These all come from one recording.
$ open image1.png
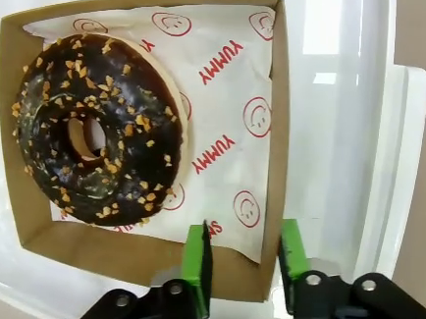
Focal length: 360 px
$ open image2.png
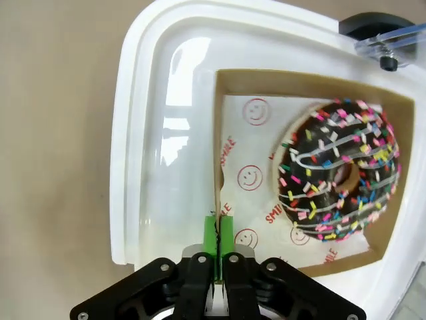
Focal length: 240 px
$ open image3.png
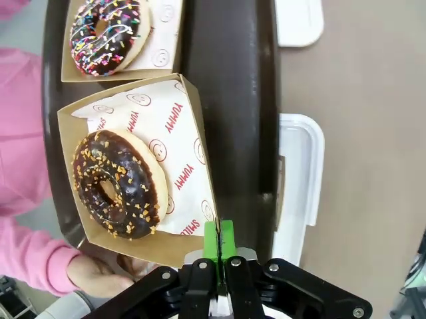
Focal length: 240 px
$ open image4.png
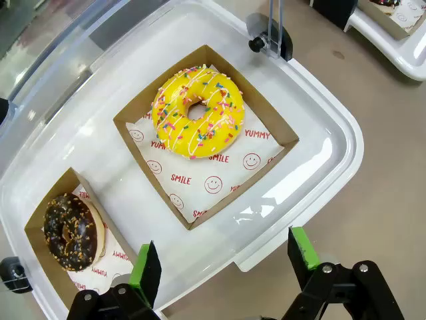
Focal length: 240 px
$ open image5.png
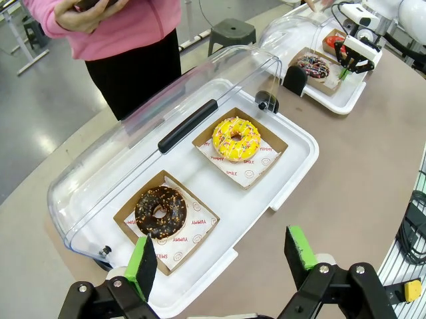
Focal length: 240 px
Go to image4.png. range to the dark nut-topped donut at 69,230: 9 in
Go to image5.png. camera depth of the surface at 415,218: 21 in
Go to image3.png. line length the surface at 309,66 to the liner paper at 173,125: 11 in
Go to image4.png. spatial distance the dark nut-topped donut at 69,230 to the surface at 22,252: 5 in
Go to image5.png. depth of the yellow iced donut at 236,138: 19 in
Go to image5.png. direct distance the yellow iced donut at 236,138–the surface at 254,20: 93 in
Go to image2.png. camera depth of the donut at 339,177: 5 in
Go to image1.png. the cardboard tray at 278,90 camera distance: 6 in
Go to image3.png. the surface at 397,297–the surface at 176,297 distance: 22 in
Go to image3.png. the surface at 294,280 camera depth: 3 in
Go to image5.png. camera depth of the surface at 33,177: 58 in
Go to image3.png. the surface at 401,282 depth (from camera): 14 in
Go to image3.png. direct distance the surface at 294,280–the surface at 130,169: 5 in
